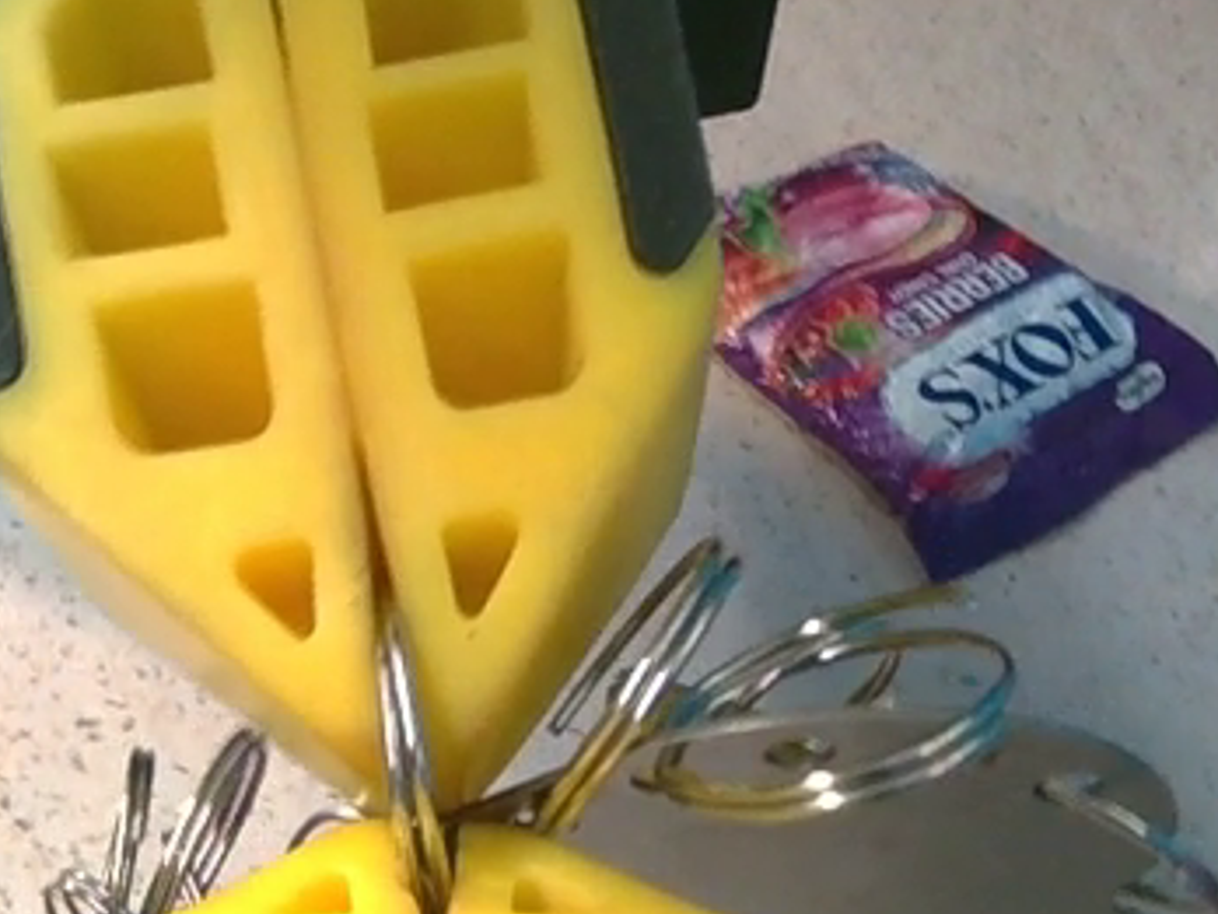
the purple snack wrapper depth estimate - 39.8cm.
the purple snack wrapper span across - 14.5cm.
